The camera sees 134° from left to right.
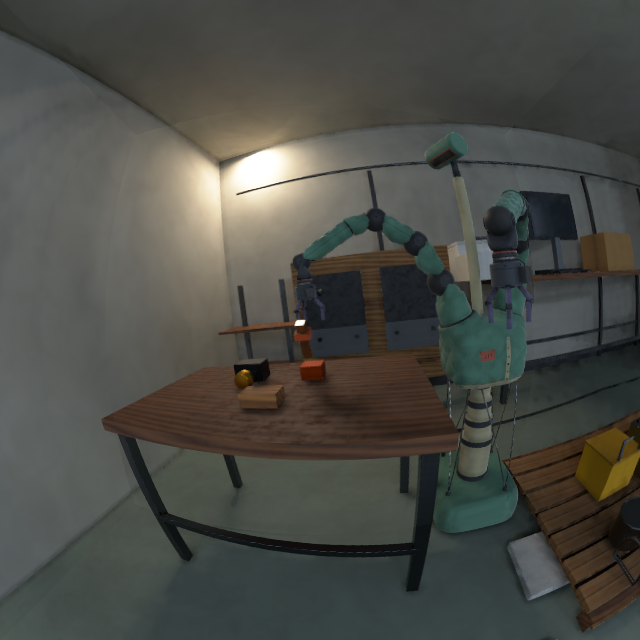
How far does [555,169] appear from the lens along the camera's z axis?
7.239 ft

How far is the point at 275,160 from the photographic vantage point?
117.46 inches

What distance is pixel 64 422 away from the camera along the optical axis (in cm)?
101.7

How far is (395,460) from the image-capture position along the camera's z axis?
66.41 inches

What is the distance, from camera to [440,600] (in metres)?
0.58

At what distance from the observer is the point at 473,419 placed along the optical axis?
106.6cm

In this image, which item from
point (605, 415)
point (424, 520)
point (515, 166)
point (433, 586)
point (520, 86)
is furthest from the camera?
point (515, 166)

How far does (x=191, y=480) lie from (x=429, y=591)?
1.68 metres

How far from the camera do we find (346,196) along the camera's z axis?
2898 millimetres

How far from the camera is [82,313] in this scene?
1.28 meters

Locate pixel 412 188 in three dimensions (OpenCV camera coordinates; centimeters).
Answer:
(105.5, -150.0, 274.9)

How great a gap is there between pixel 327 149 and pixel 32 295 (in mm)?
3216

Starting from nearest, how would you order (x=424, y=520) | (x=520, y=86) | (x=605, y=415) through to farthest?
(x=424, y=520) < (x=605, y=415) < (x=520, y=86)

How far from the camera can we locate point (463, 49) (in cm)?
124.7

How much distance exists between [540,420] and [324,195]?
315.9cm

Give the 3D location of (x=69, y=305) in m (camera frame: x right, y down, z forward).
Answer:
(-1.535, -0.089, 1.175)

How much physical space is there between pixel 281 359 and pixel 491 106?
401.3 centimetres

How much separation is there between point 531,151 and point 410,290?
9.041 ft

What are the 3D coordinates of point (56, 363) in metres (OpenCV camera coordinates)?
(-1.526, 0.252, 1.043)

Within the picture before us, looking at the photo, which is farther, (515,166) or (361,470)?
(515,166)

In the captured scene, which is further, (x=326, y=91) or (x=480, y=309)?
(x=326, y=91)

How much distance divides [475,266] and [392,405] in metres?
0.72

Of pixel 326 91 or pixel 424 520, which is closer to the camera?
pixel 424 520
